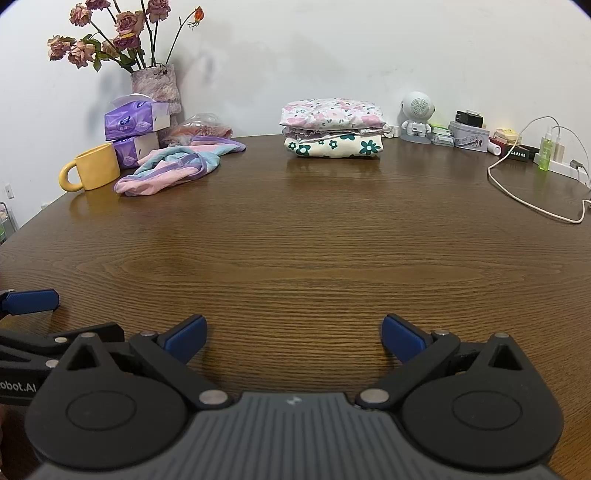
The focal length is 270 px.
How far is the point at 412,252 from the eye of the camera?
0.743 feet

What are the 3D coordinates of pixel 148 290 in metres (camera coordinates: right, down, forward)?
(-0.117, 0.031, 0.197)

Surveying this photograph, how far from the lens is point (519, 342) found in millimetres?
135

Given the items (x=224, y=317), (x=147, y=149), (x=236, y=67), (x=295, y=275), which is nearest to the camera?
(x=224, y=317)

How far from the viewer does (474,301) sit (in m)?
0.172

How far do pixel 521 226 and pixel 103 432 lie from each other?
1.290ft

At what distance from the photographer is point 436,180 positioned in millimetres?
378

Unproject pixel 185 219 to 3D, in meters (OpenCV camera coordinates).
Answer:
(-0.126, -0.037, 0.297)

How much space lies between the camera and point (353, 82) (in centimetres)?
60.1

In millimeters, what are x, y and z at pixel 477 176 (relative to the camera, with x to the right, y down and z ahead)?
(322, -133, 402)

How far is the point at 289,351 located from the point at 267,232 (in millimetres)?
136

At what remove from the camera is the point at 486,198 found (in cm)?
32.5

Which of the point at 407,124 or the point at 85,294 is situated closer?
the point at 85,294

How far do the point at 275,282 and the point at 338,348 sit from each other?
0.237ft

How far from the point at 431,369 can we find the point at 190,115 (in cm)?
82.4

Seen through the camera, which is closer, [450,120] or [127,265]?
[127,265]

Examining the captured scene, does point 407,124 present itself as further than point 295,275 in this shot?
Yes

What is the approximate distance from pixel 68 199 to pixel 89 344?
0.561 metres

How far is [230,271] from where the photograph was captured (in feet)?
0.705

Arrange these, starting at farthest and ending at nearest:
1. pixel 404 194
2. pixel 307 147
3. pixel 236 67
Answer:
pixel 236 67, pixel 307 147, pixel 404 194

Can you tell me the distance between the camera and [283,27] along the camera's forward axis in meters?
0.533

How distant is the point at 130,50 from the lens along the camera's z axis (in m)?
0.460

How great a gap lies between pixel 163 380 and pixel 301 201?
27.4cm
